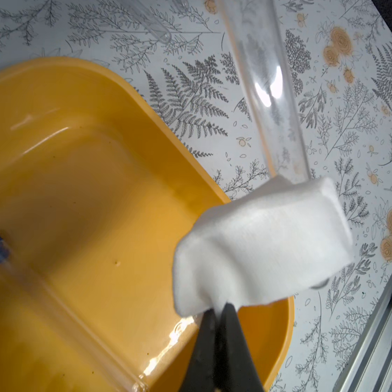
Measured left/right from the fingertips, the folded white cloth located at (263,247) sits 1.7 centimeters right.
